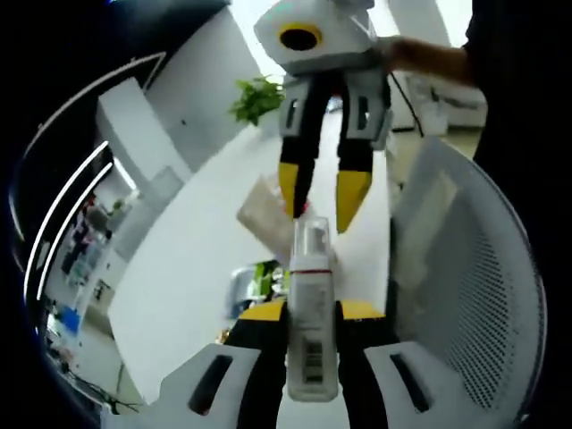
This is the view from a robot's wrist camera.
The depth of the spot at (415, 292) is 9 inches.
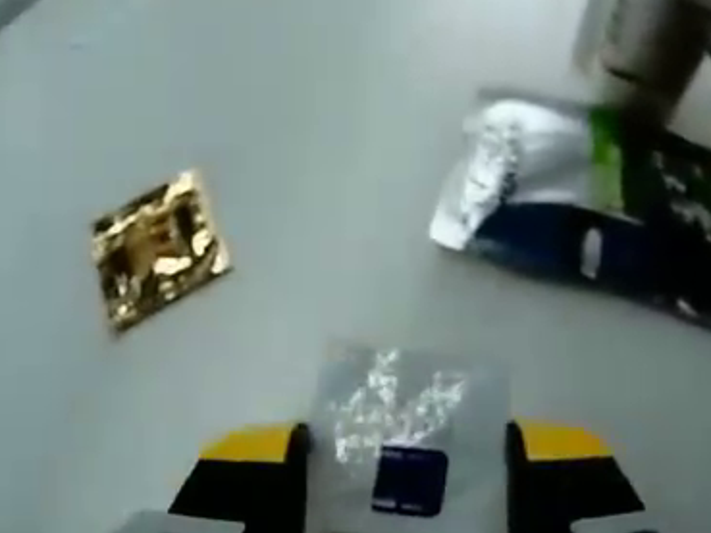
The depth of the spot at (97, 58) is 11 inches.
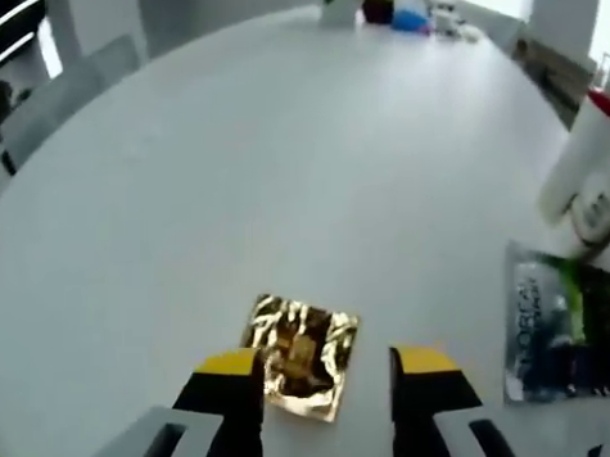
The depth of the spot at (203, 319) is 6 inches.
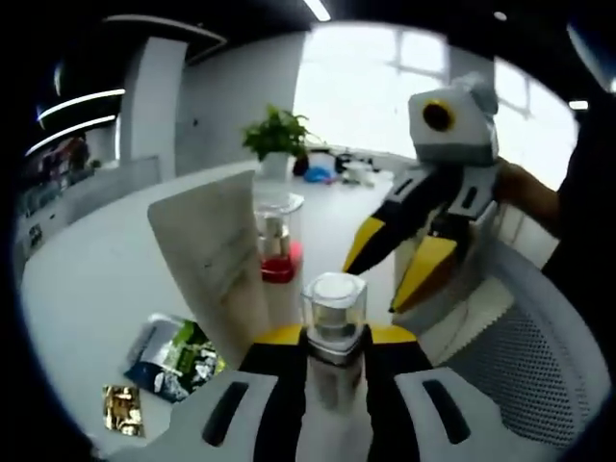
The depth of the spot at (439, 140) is 5 inches.
